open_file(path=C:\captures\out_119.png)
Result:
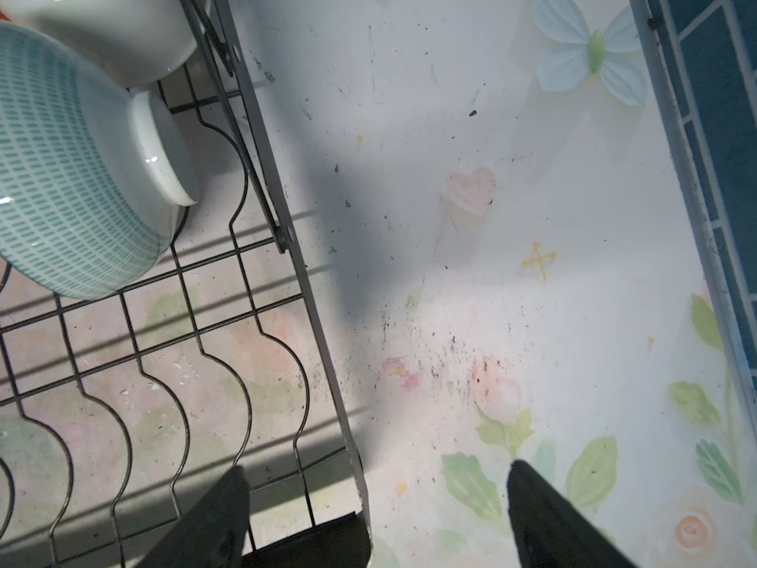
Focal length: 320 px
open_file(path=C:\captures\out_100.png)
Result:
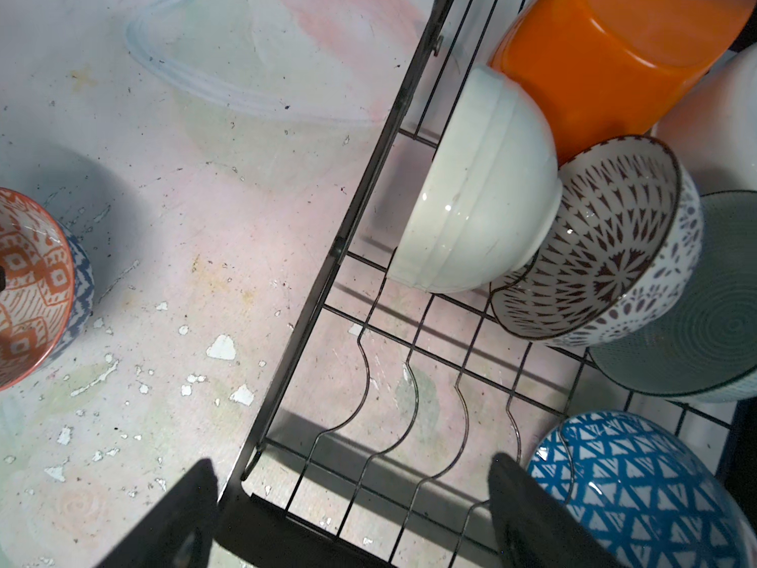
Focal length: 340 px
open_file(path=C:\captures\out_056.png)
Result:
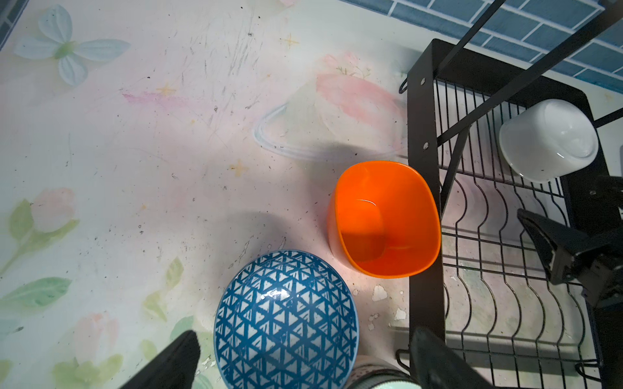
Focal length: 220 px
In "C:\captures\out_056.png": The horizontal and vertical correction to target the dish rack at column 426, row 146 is 15 cm right and 3 cm up.
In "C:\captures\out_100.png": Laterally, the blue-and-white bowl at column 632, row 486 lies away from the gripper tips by 16 cm right.
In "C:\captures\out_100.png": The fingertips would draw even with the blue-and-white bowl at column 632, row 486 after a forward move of 6 cm.
